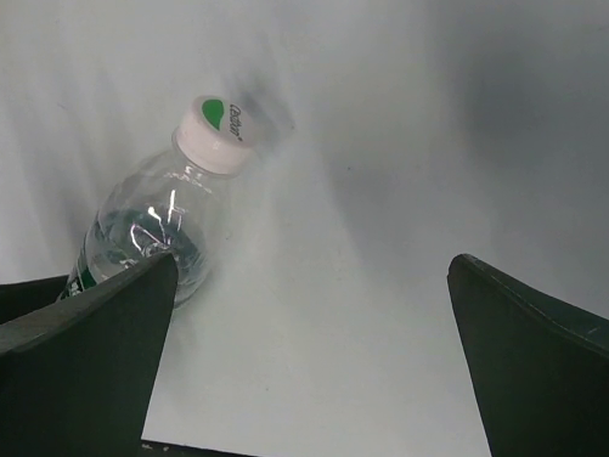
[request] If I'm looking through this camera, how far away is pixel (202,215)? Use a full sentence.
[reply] In camera coordinates, pixel (202,215) has a depth of 24.2 cm.
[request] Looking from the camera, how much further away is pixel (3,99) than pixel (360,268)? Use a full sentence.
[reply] The difference in camera distance, pixel (3,99) minus pixel (360,268), is 16.2 cm.
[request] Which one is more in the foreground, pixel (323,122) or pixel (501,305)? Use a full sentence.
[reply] When pixel (323,122) and pixel (501,305) are compared by distance to the camera, the closer is pixel (501,305).
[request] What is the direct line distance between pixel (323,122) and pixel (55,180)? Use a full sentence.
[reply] From pixel (323,122) to pixel (55,180) it is 24.5 cm.
